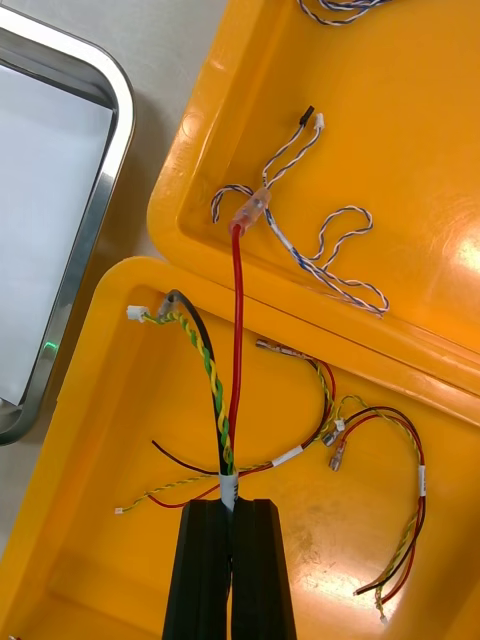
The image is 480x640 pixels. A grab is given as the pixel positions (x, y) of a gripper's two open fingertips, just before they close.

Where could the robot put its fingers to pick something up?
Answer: [[322, 413], [348, 434]]

